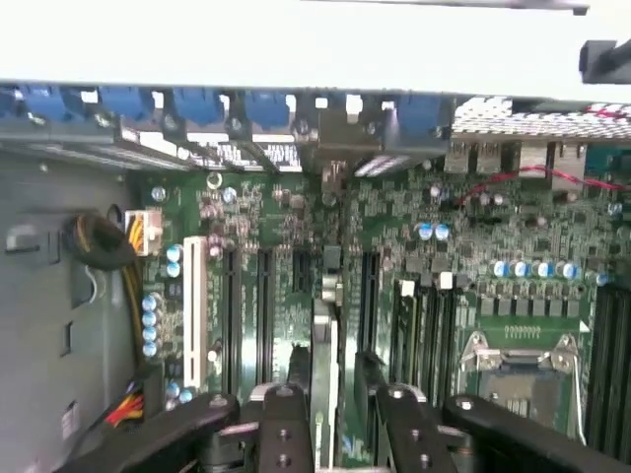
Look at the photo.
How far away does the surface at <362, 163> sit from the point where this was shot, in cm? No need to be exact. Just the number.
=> 16
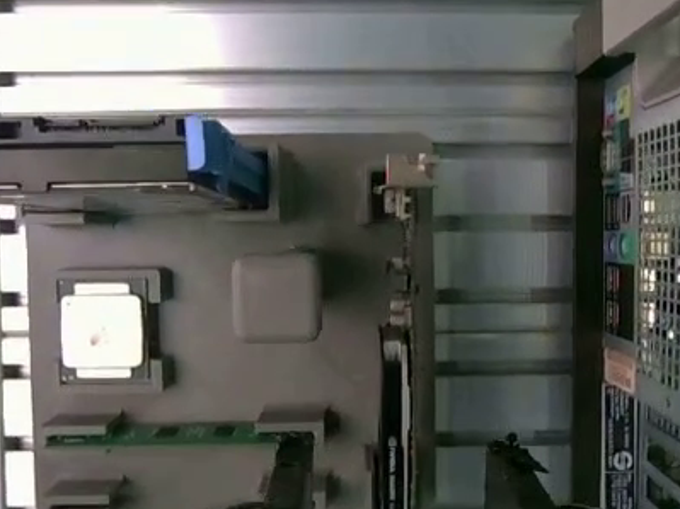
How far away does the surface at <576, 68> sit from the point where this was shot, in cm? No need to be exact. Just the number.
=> 34
